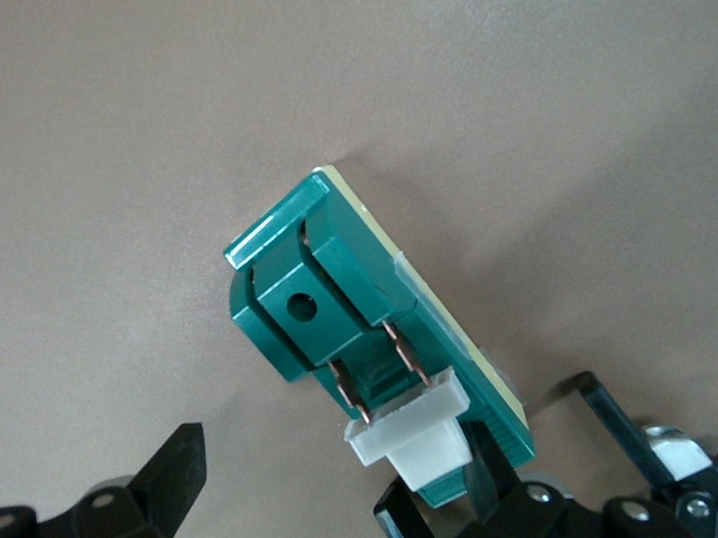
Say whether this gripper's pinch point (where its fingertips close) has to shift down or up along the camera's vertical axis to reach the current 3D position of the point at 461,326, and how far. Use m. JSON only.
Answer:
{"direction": "up", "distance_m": 0.039}

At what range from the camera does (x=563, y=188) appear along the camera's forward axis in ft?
0.475

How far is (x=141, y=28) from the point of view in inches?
5.95

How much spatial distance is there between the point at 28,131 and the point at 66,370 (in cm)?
10.4

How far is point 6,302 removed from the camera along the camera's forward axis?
0.629 feet

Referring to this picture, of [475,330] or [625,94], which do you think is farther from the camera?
[475,330]

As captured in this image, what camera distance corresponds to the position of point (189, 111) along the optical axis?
15.6 cm

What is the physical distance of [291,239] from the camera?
12.7 cm

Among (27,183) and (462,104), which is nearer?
(462,104)

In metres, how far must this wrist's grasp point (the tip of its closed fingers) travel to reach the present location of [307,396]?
0.022

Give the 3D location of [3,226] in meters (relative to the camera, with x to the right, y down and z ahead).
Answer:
(-0.151, -0.019, 0.181)

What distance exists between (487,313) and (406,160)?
0.206 ft

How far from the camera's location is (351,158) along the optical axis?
15.2cm

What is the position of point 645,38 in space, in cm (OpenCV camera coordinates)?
(8.6, -7.0, 13.0)

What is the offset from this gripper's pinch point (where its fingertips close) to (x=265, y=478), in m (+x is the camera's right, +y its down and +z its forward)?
(-0.033, 0.035, 0.032)

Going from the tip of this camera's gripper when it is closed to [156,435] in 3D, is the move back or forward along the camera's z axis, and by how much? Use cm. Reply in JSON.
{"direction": "forward", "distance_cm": 3.5}

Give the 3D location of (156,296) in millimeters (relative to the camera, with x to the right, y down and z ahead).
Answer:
(-85, 11, 179)

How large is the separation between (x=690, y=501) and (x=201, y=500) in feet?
0.649

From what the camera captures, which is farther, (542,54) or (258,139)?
(258,139)

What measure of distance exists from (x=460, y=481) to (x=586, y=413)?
56 millimetres

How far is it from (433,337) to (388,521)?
89 millimetres

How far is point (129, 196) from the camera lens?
16.9 centimetres

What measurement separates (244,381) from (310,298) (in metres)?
0.081

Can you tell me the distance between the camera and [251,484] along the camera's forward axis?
0.198 metres

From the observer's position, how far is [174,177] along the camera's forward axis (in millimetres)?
164
